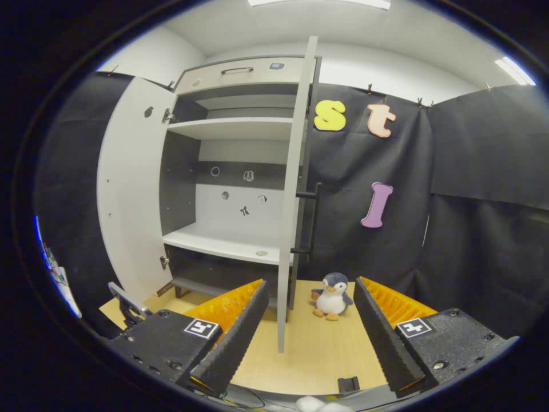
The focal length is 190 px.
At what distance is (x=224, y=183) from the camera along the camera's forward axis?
749 millimetres

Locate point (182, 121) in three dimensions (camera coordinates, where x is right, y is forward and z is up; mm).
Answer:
(-371, 560, 361)

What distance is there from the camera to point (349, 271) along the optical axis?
3.253 ft

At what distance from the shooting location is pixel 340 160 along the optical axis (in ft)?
3.007

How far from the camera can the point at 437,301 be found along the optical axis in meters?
0.599

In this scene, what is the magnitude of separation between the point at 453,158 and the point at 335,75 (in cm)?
93.0

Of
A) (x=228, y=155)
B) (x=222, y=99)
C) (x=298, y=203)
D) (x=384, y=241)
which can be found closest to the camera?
(x=298, y=203)

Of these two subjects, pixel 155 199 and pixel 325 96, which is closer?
pixel 155 199

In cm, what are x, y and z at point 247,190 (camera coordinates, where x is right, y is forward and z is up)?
(-11.2, 73.4, 6.9)

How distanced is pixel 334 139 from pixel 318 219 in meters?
0.515

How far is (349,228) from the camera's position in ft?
3.144

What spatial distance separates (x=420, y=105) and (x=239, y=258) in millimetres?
1397

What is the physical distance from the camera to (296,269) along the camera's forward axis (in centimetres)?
52.6

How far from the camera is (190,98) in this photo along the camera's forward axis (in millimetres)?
517

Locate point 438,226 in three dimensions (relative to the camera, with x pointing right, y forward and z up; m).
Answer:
(0.913, 0.706, -0.132)

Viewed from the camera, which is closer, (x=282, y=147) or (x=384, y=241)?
(x=282, y=147)

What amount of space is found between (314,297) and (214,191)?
70.5cm

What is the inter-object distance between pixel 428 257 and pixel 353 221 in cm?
56.7

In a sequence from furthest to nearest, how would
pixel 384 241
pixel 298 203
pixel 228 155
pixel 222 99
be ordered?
pixel 384 241
pixel 228 155
pixel 222 99
pixel 298 203

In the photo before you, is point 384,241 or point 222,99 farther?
point 384,241

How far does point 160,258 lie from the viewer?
1.821 ft

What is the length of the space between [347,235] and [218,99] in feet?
3.303

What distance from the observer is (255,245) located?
654 mm
